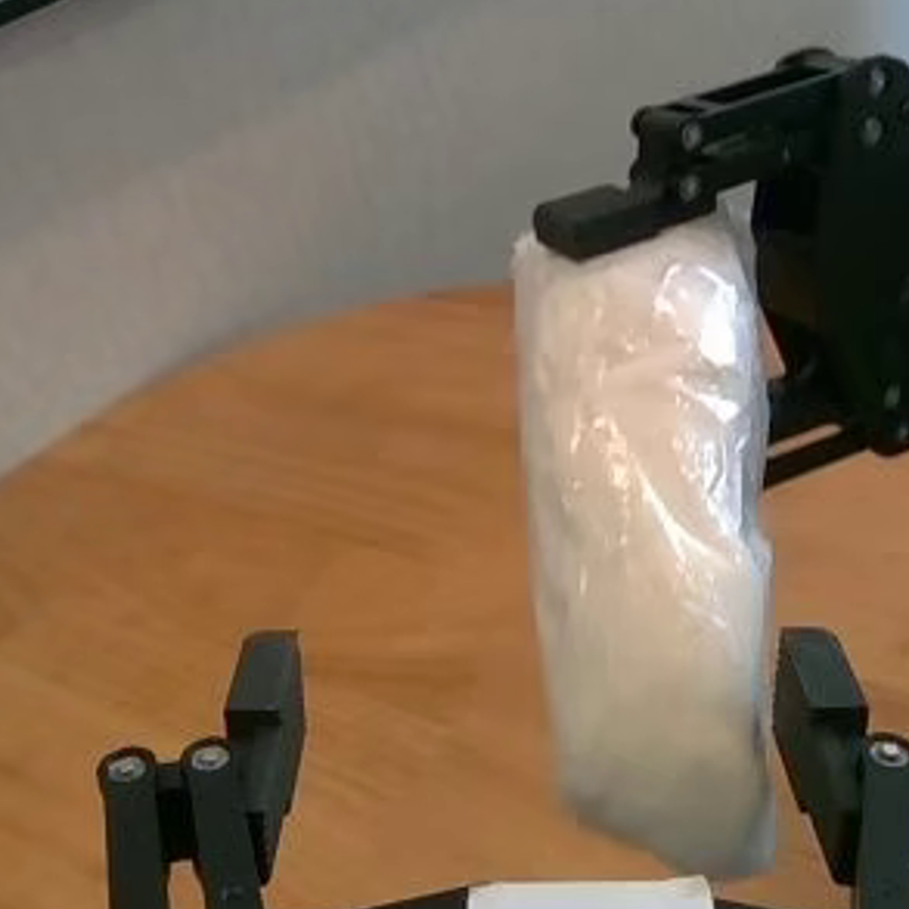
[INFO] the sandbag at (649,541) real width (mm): 39
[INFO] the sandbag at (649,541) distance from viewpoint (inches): 7
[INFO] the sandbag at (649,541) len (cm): 10
